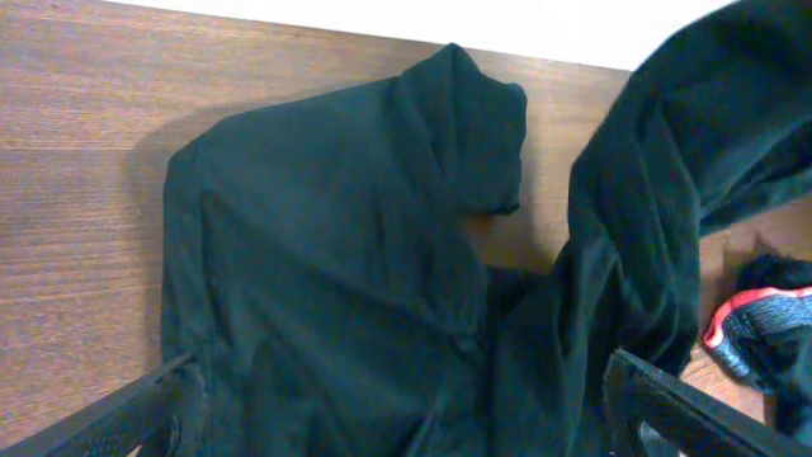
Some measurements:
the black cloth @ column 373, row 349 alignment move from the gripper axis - Left by 2.2 centimeters; down by 12.1 centimeters
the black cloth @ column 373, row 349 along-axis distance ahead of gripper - 14.1 centimeters
